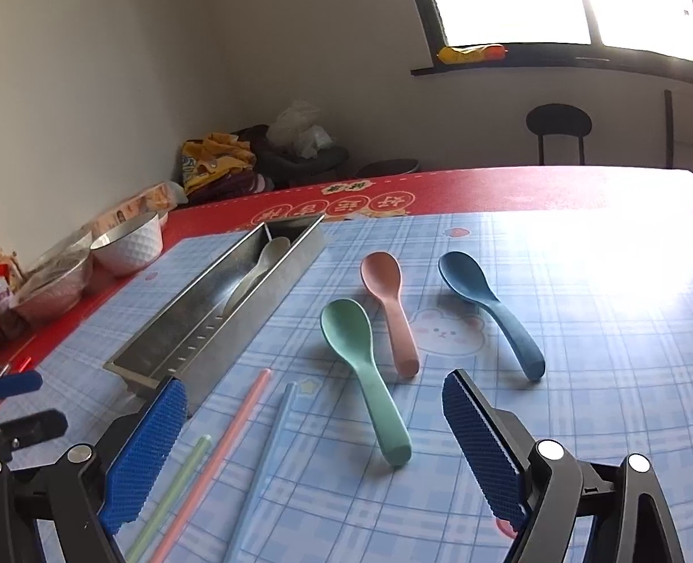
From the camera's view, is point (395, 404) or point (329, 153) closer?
point (395, 404)

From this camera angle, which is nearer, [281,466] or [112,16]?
[281,466]

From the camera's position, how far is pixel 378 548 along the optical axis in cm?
13.4

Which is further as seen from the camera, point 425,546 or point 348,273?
point 348,273

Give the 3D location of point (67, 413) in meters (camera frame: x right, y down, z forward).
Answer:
(-0.276, 0.134, 0.253)

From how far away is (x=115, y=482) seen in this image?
0.188 ft

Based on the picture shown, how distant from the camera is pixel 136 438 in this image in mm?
72

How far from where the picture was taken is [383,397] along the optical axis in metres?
0.196

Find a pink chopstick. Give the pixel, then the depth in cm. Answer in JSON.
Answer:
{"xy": [215, 462], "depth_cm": 19.0}

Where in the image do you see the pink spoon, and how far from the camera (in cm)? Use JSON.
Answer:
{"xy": [389, 308], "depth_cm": 26.6}

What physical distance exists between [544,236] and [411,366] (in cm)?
23.2

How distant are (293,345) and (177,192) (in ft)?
2.702

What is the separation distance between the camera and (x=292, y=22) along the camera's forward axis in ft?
3.669

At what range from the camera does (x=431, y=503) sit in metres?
0.149

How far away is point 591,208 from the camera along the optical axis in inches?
14.54

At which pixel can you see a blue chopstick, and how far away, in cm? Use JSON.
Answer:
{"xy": [253, 491], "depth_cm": 16.9}

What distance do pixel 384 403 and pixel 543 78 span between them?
4.239 ft

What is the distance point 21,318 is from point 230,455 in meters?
0.595

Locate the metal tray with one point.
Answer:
[181, 365]

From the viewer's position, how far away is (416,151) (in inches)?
49.78

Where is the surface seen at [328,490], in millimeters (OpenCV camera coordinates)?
(-7, 113, 168)

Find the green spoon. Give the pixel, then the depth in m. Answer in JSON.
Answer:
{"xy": [363, 371], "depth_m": 0.217}

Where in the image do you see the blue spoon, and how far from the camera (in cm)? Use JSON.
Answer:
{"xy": [489, 308], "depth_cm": 24.2}
